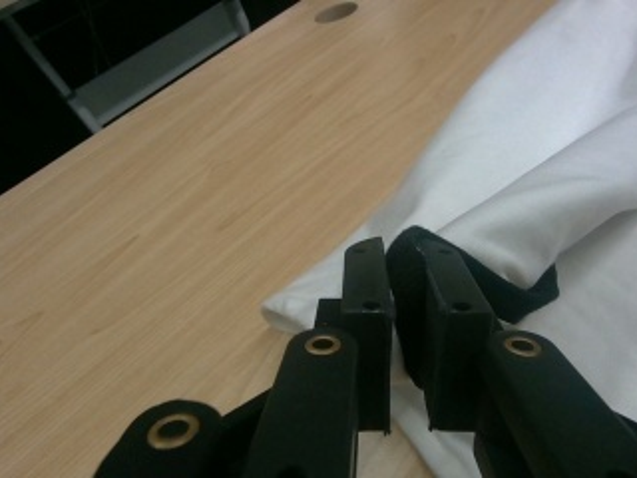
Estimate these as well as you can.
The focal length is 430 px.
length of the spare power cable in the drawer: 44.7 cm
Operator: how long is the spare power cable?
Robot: the spare power cable is 44.7 cm long.
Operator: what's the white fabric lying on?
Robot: a wooden table
Operator: Which has the lower depth value, pixel x=512, y=86 or the cloth at x=632, y=150?
Robot: cloth at x=632, y=150
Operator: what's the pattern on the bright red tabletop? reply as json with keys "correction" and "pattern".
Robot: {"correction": "the tabletop is light brown, not bright red", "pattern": "wood grain"}
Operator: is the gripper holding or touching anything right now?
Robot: yeah, it's gripping a dark-coloured edge of the fabric.
